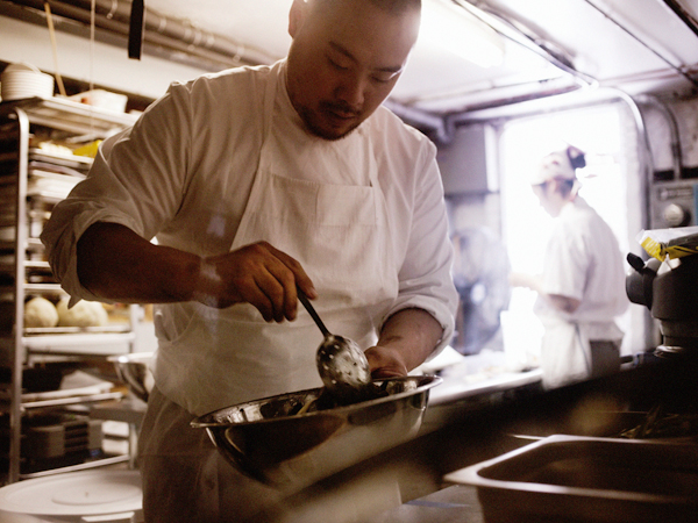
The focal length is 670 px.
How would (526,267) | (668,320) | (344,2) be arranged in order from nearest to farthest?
(344,2), (668,320), (526,267)

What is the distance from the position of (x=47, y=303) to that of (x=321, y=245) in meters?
2.22

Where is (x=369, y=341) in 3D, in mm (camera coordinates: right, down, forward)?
(40, 159, 1326)

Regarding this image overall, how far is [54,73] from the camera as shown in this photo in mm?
3551

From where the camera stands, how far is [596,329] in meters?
3.63

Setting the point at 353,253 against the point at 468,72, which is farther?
the point at 468,72

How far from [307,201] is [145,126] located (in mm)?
313

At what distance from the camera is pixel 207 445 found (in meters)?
1.16

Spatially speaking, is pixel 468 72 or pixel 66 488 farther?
pixel 468 72

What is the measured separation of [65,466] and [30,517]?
1.83 metres

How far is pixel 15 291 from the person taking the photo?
2.82m

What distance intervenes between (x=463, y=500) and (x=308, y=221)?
0.57 meters

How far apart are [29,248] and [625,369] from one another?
2.49 metres

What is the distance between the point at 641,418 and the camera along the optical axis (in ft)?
4.09

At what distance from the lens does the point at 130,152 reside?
1082 mm

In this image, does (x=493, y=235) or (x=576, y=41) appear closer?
(x=576, y=41)

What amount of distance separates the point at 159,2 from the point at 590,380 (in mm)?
2863

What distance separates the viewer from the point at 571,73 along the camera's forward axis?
4.93m

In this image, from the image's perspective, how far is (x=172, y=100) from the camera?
1.14 meters

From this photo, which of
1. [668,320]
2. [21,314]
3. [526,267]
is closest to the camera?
[668,320]

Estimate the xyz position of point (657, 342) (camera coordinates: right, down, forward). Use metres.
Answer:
(2.20, 0.58, 4.75)

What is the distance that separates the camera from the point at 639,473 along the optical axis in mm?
795

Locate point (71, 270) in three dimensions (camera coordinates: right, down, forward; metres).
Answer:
(-0.41, 0.01, 0.97)
